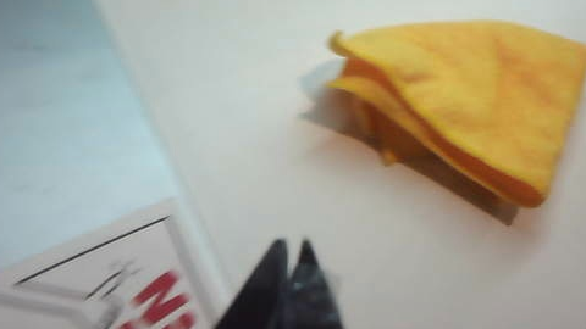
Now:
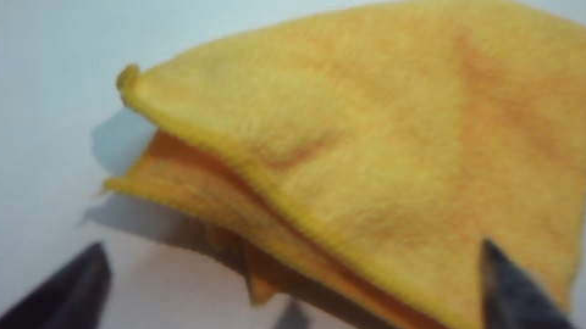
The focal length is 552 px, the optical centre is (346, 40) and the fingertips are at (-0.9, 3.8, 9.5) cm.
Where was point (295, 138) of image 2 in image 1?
[411, 70]
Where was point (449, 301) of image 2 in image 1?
[489, 156]
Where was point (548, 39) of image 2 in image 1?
[549, 45]
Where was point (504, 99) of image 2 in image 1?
[522, 72]
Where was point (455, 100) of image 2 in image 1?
[494, 69]
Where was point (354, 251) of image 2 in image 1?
[440, 125]
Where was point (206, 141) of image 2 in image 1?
[374, 62]
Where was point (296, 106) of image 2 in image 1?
[411, 57]
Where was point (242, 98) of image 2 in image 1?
[387, 48]
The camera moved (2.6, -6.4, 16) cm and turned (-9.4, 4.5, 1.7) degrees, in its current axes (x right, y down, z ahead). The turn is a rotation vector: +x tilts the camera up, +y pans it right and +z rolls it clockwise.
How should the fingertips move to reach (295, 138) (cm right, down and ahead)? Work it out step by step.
In image 1: (411, 70)
Lens distortion: small
Without the rotation = (411, 70) rotated by (9.4, -4.5, -1.7) degrees = (367, -22)
Disparity in y = -22 − 138 = -160 px
Pixels from centre = -22 − 40 = -62 px
Depth = (focal length × move down − pixels from centre × move ahead) ÷ disparity = (552 × (-6.4) − (-62) × 16) ÷ (-160) = (-3532.8 − (-992)) ÷ (-160) = -2540.8 ÷ (-160) = 15.9 cm
Right of the camera = (x − centre x) × depth ÷ focal length = (295 − 346) × 15.9 ÷ 552 = -1.5 cm
Down from the camera = (y − centre y) × depth ÷ focal length = (138 − 40) × 15.9 ÷ 552 = 2.8 cm
From the fingertips = (right, down, depth) − fingertips = (-1.5, 2.8, 15.9) − (-0.9, 3.8, 9.5) = (-0.6, -1.0, 6.4) cm
Between the fingers? no
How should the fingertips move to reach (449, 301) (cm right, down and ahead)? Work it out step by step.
In image 1: (489, 156)
Lens distortion: small
Without the rotation = (489, 156) rotated by (9.4, -4.5, -1.7) degrees = (443, 59)
Disparity in y = 59 − 301 = -242 px
Pixels from centre = 59 − 40 = 19 px
Depth = (focal length × move down − pixels from centre × move ahead) ÷ disparity = (552 × (-6.4) − 19 × 16) ÷ (-242) = (-3532.8 − 304) ÷ (-242) = -3836.8 ÷ (-242) = 15.9 cm
Right of the camera = (x − centre x) × depth ÷ focal length = (449 − 346) × 15.9 ÷ 552 = 3.0 cm
Down from the camera = (y − centre y) × depth ÷ focal length = (301 − 40) × 15.9 ÷ 552 = 7.5 cm
From the fingertips = (right, down, depth) − fingertips = (3.0, 7.5, 15.9) − (-0.9, 3.8, 9.5) = (3.9, 3.7, 6.4) cm
Between the fingers? no
